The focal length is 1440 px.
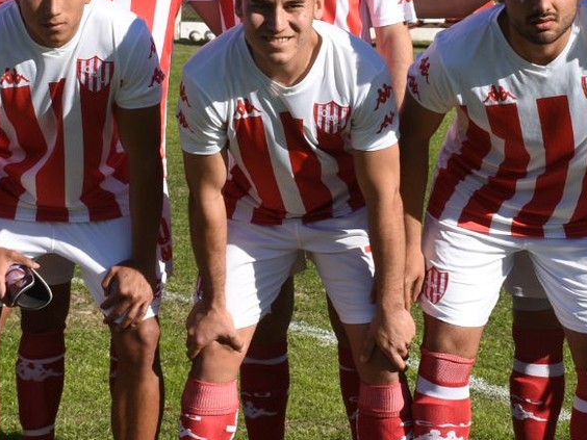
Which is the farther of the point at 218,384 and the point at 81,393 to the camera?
the point at 81,393

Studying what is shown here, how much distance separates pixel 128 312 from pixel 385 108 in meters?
0.93

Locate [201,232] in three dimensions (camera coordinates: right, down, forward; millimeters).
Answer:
(-257, 34, 4044)

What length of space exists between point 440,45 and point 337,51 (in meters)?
0.29

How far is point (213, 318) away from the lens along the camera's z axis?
13.4ft

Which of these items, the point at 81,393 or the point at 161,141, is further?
the point at 81,393

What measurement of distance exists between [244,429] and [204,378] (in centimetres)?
134

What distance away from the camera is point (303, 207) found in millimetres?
4132

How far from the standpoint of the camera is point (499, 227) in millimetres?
4113

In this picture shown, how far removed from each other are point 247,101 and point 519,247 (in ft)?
2.88

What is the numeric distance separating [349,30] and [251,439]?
1323 mm

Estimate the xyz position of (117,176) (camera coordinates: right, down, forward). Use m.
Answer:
(-0.52, -0.13, 4.23)

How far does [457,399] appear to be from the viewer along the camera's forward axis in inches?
161

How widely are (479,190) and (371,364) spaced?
1.91 ft

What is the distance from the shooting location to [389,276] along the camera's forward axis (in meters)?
4.02

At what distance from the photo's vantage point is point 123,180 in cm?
425

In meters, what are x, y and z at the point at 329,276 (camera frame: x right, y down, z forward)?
(0.10, 0.16, 4.20)

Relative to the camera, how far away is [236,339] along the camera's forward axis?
4.12 m

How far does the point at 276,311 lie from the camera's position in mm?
4495

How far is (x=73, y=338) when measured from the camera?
20.8 feet
